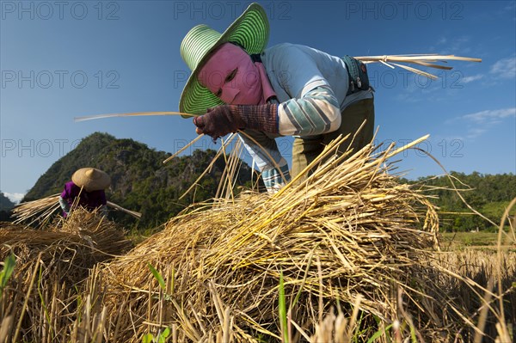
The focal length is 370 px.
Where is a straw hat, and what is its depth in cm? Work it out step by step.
Location: (91, 179)
Opposite edges: (71, 176), (110, 181)
Apparent size = √((110 − 71)² + (181 − 176)²) = 39 px
True size ≈ 35.6 cm
Depth = focal length × true size / apparent size = 370 × 35.6 / 39 = 337.7 cm
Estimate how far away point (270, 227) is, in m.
0.895
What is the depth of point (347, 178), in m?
0.894
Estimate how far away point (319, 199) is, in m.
0.889
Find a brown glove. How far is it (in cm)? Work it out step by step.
Location: (237, 119)
Opposite edges: (193, 123), (277, 116)
Apparent size = √((277 − 193)² + (123 − 116)²) = 84 px
True size ≈ 26.0 cm
Depth = focal length × true size / apparent size = 370 × 26.0 / 84 = 114.5 cm
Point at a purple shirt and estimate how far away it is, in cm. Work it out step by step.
Location: (84, 196)
Opposite edges: (63, 191), (106, 202)
Apparent size = √((106 − 63)² + (202 − 191)²) = 44 px
True size ≈ 39.5 cm
Depth = focal length × true size / apparent size = 370 × 39.5 / 44 = 332.2 cm
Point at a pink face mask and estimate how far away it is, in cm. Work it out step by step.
Location: (232, 76)
Opposite edges: (211, 56), (259, 102)
Apparent size = √((259 − 211)² + (102 − 56)²) = 66 px
True size ≈ 23.0 cm
Depth = focal length × true size / apparent size = 370 × 23.0 / 66 = 128.9 cm
